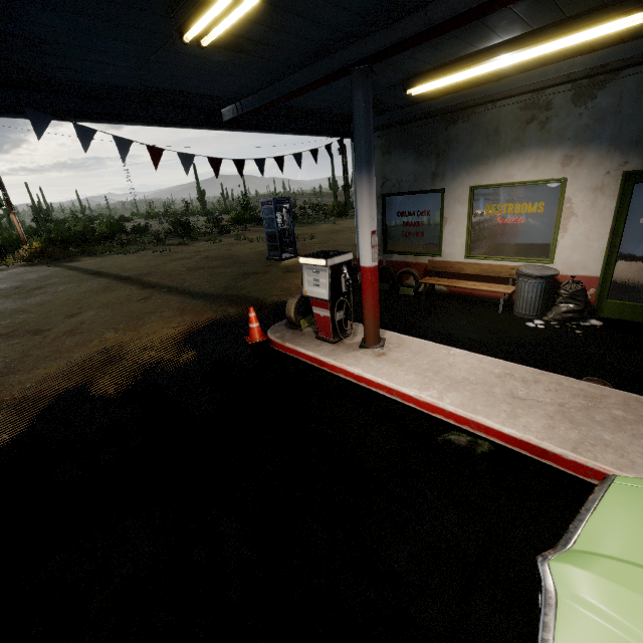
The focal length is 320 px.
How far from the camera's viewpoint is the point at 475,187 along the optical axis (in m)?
6.88

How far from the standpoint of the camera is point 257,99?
206 inches

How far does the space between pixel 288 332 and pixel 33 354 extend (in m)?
5.75

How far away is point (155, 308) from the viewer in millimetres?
9516

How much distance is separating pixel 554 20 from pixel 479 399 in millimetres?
4564

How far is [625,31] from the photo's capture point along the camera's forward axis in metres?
4.31

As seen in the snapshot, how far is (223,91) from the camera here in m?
5.04

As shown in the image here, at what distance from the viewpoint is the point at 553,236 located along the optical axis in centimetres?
623

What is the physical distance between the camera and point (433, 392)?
4086 mm

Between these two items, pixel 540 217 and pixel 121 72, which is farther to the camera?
pixel 540 217

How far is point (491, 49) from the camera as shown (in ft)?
14.3

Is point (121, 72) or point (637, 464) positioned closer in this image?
point (637, 464)

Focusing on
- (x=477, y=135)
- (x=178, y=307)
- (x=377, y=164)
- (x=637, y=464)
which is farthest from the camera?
(x=178, y=307)

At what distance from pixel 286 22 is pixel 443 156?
16.5 ft

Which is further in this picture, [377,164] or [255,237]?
[255,237]

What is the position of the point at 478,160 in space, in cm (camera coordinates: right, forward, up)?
(328, 670, 336)

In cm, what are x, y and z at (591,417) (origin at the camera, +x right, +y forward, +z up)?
(286, 341, -102)

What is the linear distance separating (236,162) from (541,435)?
21.3 ft

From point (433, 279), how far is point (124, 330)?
25.5 ft

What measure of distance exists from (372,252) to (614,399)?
11.2ft

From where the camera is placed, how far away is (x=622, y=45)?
474 centimetres

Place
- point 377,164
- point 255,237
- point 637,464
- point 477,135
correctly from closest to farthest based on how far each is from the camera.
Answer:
1. point 637,464
2. point 477,135
3. point 377,164
4. point 255,237

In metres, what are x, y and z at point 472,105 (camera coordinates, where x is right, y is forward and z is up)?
(2.98, 6.33, 4.24)
